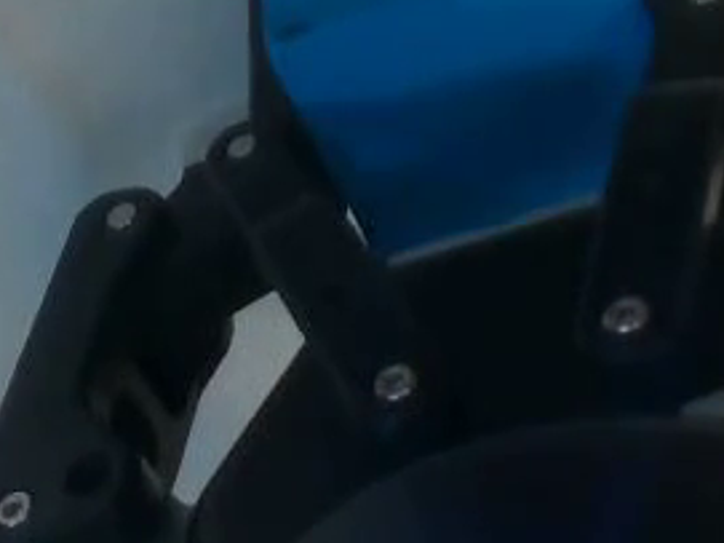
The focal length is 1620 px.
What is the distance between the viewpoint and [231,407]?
352 millimetres

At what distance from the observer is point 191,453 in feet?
1.191

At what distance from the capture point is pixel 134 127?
294 mm

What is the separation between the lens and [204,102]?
291mm

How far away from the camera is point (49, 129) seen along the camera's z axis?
29.4cm

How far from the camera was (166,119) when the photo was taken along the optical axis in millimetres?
293

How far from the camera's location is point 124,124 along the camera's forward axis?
0.963ft

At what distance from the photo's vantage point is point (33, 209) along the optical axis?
307mm
